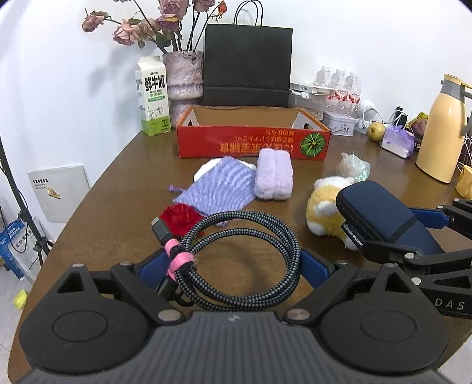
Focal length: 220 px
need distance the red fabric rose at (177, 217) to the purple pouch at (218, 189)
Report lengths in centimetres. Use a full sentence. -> The distance separating the red fabric rose and the purple pouch is roughly 10.8 cm.
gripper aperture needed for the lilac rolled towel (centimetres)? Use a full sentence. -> The real-world width of the lilac rolled towel is close to 5.4 cm.
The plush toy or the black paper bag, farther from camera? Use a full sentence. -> Given the plush toy and the black paper bag, the farther one from the lens is the black paper bag.
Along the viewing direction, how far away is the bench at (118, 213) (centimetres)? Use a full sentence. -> The distance from the camera to the bench is 29.9 cm.
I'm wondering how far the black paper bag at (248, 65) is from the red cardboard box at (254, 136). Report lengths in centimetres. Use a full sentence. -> As the crow flies, the red cardboard box to the black paper bag is 28.4 cm.
